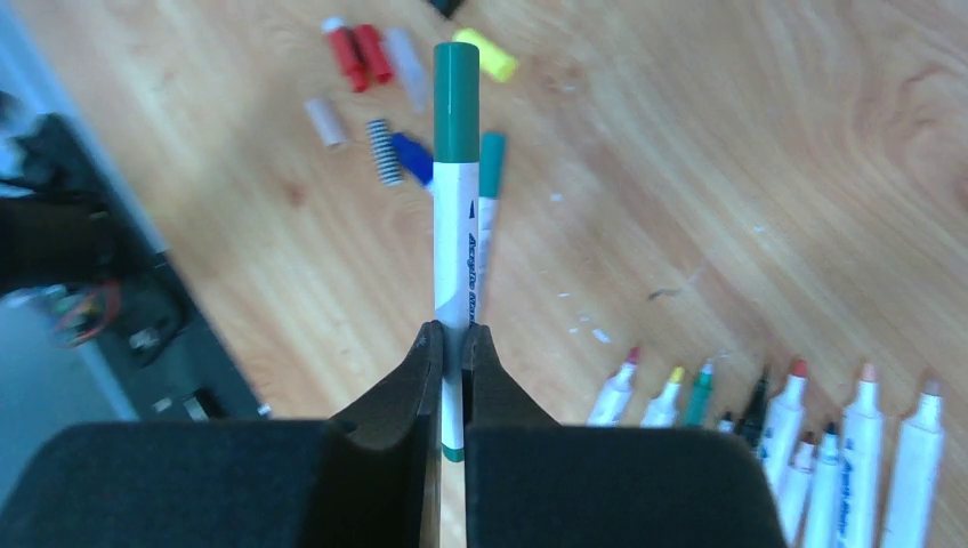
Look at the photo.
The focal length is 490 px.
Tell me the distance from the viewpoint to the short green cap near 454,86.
0.126 m
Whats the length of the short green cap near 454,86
0.030 m
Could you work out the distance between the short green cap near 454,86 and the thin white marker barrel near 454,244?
0.042 m
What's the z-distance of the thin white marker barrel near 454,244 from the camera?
0.138 m
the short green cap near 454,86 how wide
0.012 m
